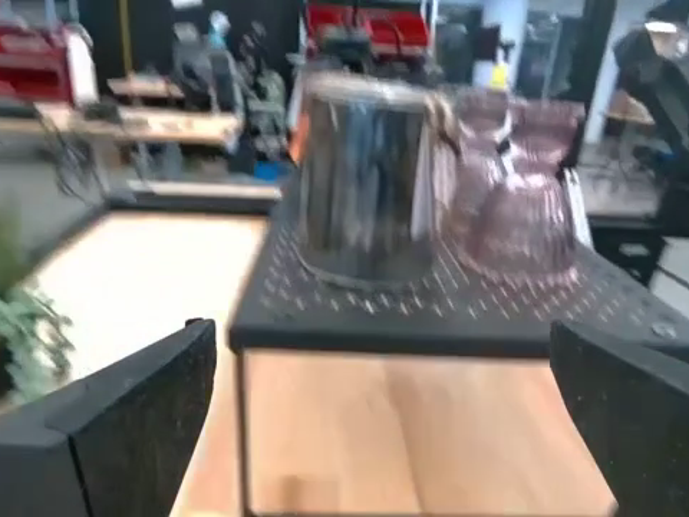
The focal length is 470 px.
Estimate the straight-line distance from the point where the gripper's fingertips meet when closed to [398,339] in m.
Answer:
0.085

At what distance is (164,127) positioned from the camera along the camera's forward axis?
84.84 inches

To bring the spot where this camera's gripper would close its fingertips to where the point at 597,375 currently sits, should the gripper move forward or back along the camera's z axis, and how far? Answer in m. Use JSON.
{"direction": "back", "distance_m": 0.020}

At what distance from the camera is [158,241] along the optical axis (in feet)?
2.081

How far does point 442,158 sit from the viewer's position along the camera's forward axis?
0.208 m

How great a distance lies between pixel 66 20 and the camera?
427.1cm

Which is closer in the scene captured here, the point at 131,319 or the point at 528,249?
the point at 528,249

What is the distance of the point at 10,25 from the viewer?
4220mm

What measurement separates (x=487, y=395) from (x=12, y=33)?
5270 mm

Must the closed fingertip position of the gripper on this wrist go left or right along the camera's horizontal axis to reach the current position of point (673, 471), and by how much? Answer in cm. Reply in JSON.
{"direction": "right", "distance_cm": 4.1}

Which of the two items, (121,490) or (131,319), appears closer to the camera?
(121,490)

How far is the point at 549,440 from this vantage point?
32.8 centimetres

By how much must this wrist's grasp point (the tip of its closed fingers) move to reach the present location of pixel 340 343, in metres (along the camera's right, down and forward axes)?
(-0.012, 0.015, 0.084)

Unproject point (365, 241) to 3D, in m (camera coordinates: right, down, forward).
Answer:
(0.010, -0.008, 0.221)

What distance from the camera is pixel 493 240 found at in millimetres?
257

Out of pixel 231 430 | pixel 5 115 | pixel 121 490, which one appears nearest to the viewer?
pixel 121 490

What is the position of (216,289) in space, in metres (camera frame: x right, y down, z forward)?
(-0.142, 0.034, 0.515)

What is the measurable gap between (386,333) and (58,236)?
578mm

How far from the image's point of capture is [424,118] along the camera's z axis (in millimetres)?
196

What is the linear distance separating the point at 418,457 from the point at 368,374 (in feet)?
0.313

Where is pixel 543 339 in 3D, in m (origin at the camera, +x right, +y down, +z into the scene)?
(0.084, 0.034, 0.195)

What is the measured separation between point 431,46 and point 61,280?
4636 mm

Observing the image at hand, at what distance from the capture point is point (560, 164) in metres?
0.251

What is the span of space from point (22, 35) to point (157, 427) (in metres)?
5.290

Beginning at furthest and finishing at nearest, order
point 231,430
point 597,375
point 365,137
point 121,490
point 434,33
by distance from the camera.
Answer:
point 434,33
point 231,430
point 365,137
point 597,375
point 121,490

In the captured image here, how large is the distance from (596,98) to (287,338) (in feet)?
2.375

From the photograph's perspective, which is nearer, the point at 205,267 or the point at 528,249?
the point at 528,249
